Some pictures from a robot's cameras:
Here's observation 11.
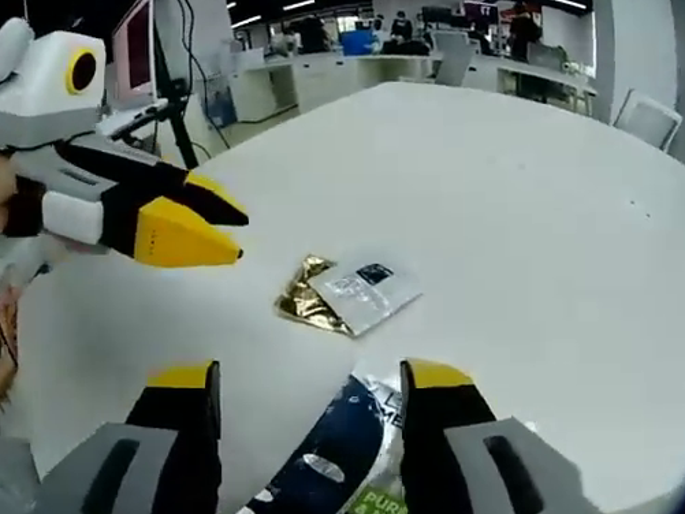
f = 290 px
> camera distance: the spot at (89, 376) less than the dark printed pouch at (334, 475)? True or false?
false
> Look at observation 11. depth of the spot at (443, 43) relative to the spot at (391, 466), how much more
216.2cm
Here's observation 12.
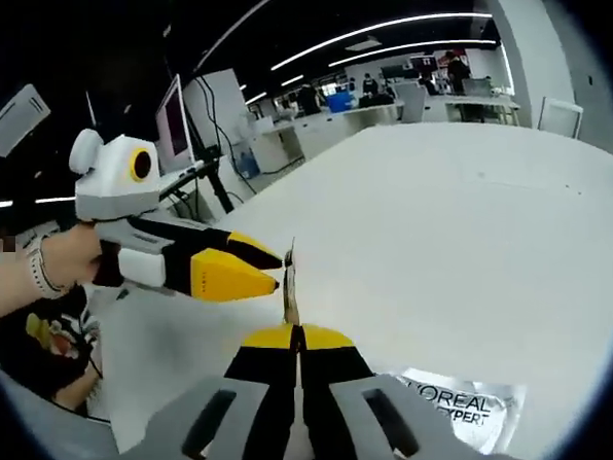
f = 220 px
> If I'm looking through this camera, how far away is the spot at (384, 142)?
61.0cm
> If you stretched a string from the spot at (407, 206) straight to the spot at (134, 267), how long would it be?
30.8cm
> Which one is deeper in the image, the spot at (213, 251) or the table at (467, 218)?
the table at (467, 218)
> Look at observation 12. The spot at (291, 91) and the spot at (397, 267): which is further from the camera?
the spot at (291, 91)
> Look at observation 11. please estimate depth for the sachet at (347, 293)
20.8cm
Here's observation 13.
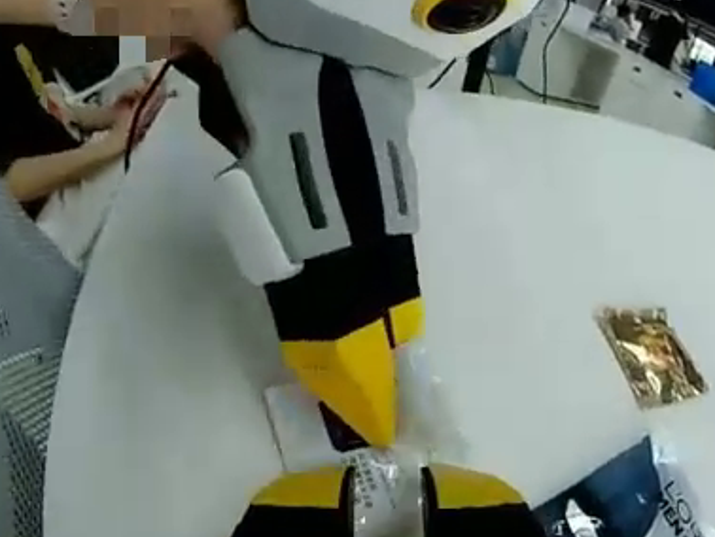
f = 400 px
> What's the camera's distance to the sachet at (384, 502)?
11.8cm
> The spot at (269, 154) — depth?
9.4cm
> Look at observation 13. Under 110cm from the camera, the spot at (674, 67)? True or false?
false
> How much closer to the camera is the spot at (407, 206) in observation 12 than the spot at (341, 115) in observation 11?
29.3cm
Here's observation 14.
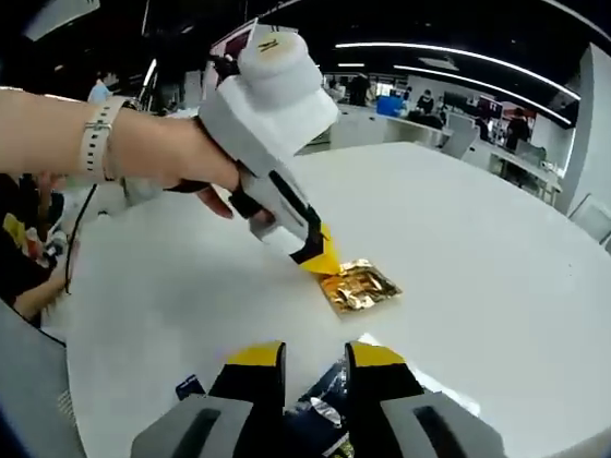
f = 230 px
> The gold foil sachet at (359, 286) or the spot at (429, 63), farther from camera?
the spot at (429, 63)
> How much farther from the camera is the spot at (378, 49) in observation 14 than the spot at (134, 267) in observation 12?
399.2cm
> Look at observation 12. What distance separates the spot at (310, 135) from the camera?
261.1cm
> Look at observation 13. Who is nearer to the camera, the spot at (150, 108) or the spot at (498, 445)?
the spot at (498, 445)
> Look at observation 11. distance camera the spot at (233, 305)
21.2cm
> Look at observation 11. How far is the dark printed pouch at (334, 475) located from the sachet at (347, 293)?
12.5cm
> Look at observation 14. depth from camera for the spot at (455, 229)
30.4cm
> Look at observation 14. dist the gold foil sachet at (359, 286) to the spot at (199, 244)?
19.0cm
